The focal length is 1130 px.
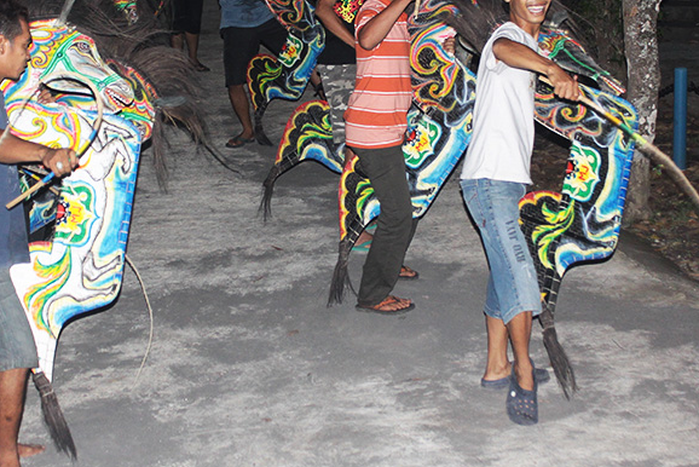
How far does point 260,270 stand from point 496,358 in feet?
5.94

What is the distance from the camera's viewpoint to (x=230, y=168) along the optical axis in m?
7.68

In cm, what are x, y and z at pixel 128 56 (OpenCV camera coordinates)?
(-101, -81, 514)

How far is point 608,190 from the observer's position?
187 inches

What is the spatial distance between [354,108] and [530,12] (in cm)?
110

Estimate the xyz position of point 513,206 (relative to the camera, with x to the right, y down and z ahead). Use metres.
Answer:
(0.64, -0.11, 4.44)

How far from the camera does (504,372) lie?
15.6 feet

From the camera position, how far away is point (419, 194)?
5.47m

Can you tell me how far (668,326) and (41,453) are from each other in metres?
2.87

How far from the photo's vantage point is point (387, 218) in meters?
5.28

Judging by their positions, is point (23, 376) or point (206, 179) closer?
point (23, 376)

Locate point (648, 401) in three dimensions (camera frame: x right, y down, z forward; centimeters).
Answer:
(120, 67, 462)

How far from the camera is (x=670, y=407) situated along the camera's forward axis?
4.57 metres

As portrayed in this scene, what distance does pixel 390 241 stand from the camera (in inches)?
209

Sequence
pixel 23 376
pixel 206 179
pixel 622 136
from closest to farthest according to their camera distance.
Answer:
pixel 23 376, pixel 622 136, pixel 206 179

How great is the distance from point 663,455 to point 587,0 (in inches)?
192

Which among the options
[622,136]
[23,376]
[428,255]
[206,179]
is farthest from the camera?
[206,179]

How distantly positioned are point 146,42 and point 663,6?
8614mm

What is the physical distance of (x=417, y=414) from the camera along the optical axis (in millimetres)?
4563

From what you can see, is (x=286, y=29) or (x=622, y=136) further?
(x=286, y=29)

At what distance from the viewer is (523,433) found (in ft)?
14.4

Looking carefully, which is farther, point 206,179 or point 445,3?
point 206,179

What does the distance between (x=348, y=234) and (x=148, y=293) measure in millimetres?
1148
